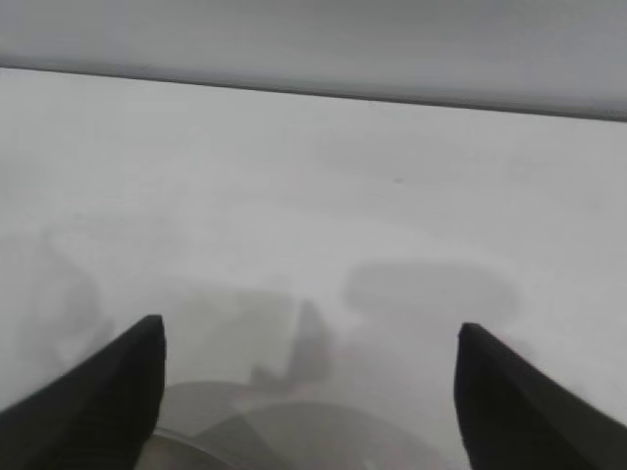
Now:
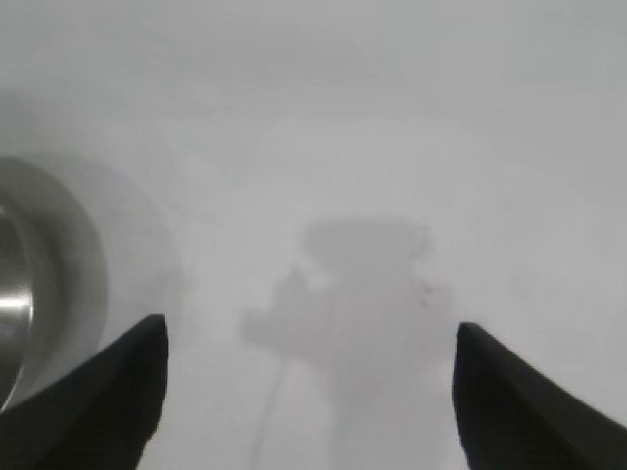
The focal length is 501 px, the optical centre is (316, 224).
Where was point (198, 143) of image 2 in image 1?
[337, 308]
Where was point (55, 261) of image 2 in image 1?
out of view
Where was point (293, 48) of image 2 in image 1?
[517, 146]
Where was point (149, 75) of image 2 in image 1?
[270, 176]
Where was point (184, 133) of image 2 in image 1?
[317, 286]
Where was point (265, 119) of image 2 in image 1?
[456, 280]
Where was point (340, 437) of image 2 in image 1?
out of view
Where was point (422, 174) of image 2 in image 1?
out of view
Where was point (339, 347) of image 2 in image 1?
out of view
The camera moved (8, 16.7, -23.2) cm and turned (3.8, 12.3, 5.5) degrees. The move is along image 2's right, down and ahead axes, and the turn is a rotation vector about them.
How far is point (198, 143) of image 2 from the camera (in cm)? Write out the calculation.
Match in image 1: (337, 308)
Lens distortion: small
Corrected for the turn = (337, 308) rotated by (-3.8, -12.3, -5.5) degrees = (238, 347)
Shift in y = 347 - 143 = 204 px
Pixels from centre = 347 - 224 = 123 px
Depth = (focal length * move down - pixels from centre * move ahead) / shift = (501 * 16.7 - 123 * (-23.2)) / 204 = (8366.7 - (-2853.6)) / 204 = 11220.3 / 204 = 55.0 cm
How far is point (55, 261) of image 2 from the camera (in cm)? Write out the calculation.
Match in image 1: out of view, so can't triangulate
Depth by eye: about 49.0 cm
